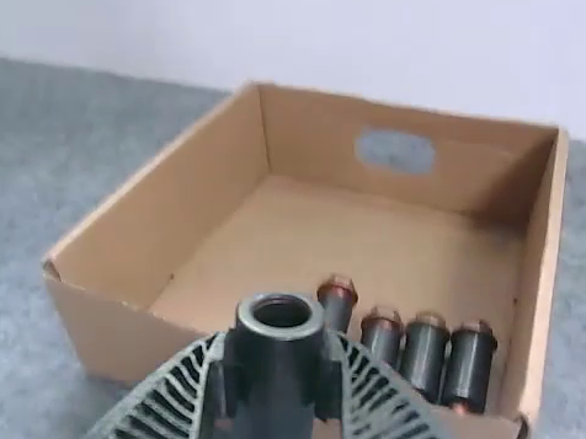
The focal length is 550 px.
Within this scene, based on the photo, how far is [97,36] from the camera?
55.2 centimetres

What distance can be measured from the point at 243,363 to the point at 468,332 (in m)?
0.151

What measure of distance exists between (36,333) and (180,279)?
0.236ft

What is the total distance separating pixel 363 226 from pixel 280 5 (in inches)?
9.03

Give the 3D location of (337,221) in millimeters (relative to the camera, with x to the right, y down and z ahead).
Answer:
(27, 1, 336)

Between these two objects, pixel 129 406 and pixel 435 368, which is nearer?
pixel 129 406

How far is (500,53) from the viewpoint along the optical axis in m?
0.414

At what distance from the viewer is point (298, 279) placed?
29.6cm

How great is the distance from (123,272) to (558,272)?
0.225 metres

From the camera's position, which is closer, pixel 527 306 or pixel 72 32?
pixel 527 306

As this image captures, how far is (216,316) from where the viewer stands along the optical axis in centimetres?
27.8

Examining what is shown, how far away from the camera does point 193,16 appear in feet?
1.643

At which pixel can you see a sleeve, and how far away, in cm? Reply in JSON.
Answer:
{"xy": [277, 371], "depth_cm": 11.3}

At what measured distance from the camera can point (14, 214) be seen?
363 millimetres

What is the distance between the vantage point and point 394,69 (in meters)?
0.455

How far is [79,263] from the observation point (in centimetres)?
23.5

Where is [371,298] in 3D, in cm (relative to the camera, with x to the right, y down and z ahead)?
(4.0, 4.1, 28.2)
